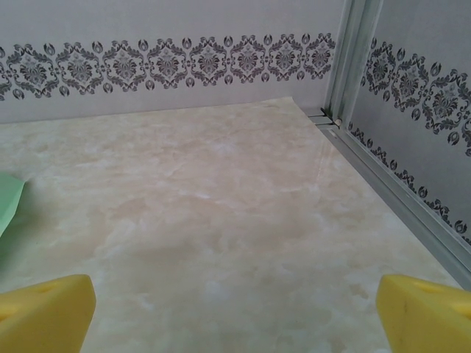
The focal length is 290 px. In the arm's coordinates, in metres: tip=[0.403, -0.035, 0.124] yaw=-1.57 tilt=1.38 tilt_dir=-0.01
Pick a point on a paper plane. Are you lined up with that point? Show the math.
Paper plane: at (9, 202)
Going straight down, the gripper lands: below the image
Error right in the image ≈ -0.206 m
Error up in the image ≈ 0.146 m
Image right, in the arm's axes = (cos(yaw), sin(yaw)) = (cos(-1.57), sin(-1.57)) = (0.001, -1.000)
Image up, in the arm's axes = (-sin(yaw), cos(yaw)) = (1.000, 0.001)
Move = error right × image right + error up × image up = -0.206 × (0.001, -1.000) + 0.146 × (1.000, 0.001) = (0.146, 0.206) m
New position = tip + move = (0.403, -0.035) + (0.146, 0.206) = (0.549, 0.171) m
Length of the move = √(0.146² + 0.206²) = 0.252 m
Lined up (within 0.02 m)? 0.252 ≥ 0.02, so no
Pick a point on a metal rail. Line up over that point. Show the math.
Metal rail: at (397, 184)
Going straight down, the gripper lands: below the image
Error right in the image ≈ 0.201 m
Error up in the image ≈ 0.221 m
Image right, in the arm's axes = (cos(yaw), sin(yaw)) = (cos(-1.57), sin(-1.57)) = (0.001, -1.000)
Image up, in the arm's axes = (-sin(yaw), cos(yaw)) = (1.000, 0.001)
Move = error right × image right + error up × image up = 0.201 × (0.001, -1.000) + 0.221 × (1.000, 0.001) = (0.221, -0.201) m
New position = tip + move = (0.403, -0.035) + (0.221, -0.201) = (0.624, -0.236) m
Length of the move = √(0.221² + (-0.201)²) = 0.299 m
Lined up before the move (within 0.02 m)? 0.299 ≥ 0.02, so no
